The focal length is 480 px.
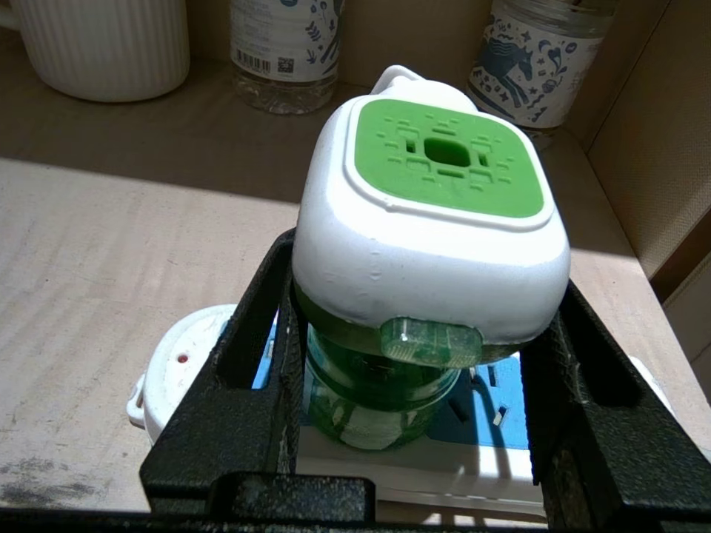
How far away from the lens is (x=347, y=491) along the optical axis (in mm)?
59

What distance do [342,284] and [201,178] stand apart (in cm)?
19.9

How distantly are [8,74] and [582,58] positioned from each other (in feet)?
1.143

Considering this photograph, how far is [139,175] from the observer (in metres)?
0.248

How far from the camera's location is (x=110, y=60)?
26.8 cm

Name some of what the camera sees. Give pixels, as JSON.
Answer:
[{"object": "power strip", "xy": [192, 370]}]

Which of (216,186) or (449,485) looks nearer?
(449,485)

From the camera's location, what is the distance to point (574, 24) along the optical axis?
0.254m

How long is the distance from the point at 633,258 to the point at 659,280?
18 millimetres

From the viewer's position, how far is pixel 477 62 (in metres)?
0.299

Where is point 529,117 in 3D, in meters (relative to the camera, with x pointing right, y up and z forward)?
(0.106, 0.091, 0.288)

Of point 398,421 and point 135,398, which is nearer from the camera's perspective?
point 398,421

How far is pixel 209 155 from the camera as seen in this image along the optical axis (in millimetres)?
267

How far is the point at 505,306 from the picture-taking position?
74 mm

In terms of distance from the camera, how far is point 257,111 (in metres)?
0.305

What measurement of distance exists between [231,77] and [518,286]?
1.026 feet

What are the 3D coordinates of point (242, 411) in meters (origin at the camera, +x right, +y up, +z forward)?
(-0.017, -0.021, 0.071)
